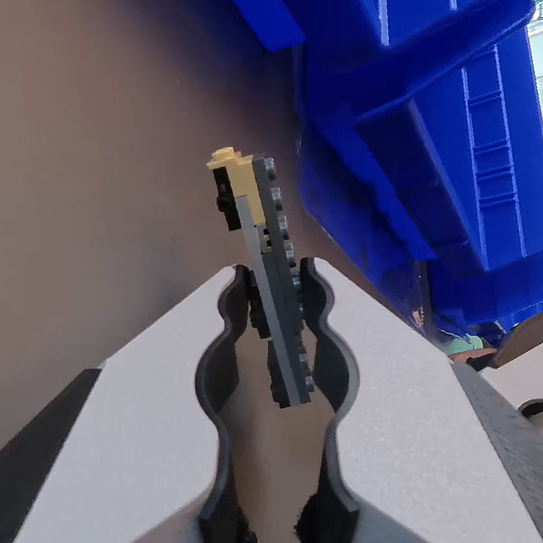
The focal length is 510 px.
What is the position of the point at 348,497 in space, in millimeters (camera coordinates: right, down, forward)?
(11, 32, 68)

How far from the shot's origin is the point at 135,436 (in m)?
0.08

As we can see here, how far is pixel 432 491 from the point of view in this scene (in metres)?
0.07

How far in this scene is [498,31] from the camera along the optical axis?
0.658 ft

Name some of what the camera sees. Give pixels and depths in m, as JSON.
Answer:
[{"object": "grey lego plate assembly", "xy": [279, 297], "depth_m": 0.137}]

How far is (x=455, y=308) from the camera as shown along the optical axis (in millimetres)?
432

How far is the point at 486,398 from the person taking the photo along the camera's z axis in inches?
3.35

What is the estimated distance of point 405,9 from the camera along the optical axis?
0.21m

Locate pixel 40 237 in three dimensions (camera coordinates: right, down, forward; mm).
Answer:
(-50, -6, 112)

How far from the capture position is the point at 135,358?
3.77 inches

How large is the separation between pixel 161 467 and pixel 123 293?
6.5 centimetres

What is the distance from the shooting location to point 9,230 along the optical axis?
0.11 metres
